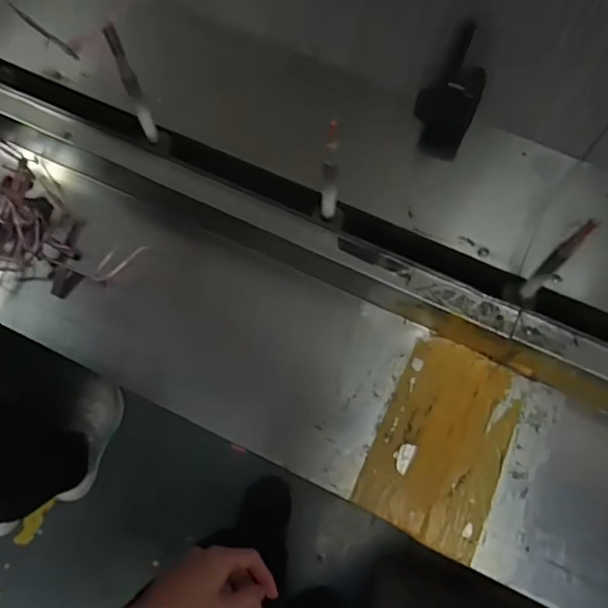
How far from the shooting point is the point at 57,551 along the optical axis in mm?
1367

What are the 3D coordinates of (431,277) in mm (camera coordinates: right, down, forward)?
(155, -33, 688)

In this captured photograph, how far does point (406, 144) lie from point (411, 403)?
0.368 meters

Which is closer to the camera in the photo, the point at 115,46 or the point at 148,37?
the point at 115,46

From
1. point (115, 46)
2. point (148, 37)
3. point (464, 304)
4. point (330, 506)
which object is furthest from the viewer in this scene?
point (330, 506)

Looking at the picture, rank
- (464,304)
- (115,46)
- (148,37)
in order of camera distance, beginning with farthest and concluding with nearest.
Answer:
(148,37), (464,304), (115,46)

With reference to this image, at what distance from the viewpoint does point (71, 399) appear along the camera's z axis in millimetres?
1257

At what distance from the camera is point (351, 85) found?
32.27 inches

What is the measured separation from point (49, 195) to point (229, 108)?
0.296 metres

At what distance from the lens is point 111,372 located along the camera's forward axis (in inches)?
30.77

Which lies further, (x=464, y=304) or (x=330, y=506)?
(x=330, y=506)

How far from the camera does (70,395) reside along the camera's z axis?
1.255 m

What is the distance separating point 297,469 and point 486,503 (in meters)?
0.230

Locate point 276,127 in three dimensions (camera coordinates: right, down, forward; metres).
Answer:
(-0.042, -0.266, 0.856)

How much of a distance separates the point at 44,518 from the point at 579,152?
138.2cm

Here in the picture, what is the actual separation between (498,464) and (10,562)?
4.009 ft

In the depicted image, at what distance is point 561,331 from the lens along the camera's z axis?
667mm

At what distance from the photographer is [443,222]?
799 millimetres

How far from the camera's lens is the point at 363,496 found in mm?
678

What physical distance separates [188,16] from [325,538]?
1.143 meters

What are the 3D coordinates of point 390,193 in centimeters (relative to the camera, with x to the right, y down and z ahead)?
(12.8, -16.4, 84.1)

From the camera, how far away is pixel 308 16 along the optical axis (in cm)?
79.2

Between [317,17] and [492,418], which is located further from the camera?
[317,17]
